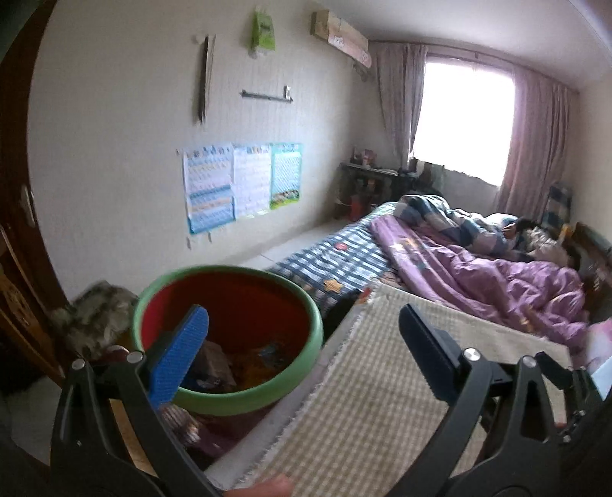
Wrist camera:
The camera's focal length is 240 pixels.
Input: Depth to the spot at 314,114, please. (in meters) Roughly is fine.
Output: about 2.06m
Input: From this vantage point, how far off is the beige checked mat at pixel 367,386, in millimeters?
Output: about 246mm
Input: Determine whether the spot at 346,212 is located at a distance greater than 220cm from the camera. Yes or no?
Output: yes
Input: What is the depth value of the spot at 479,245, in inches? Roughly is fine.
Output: about 46in
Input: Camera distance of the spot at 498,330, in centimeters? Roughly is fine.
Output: about 32cm
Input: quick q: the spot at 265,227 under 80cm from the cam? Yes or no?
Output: no
